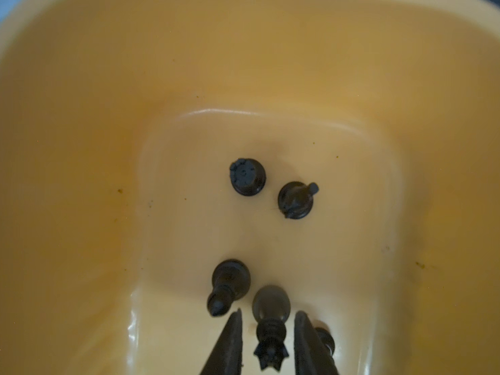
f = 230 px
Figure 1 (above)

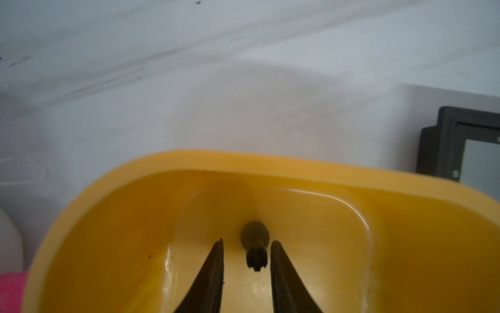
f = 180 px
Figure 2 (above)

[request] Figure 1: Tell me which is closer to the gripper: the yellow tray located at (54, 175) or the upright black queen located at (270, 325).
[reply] The upright black queen
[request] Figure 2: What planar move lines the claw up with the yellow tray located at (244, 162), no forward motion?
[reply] Left 0.1 centimeters, up 6.2 centimeters
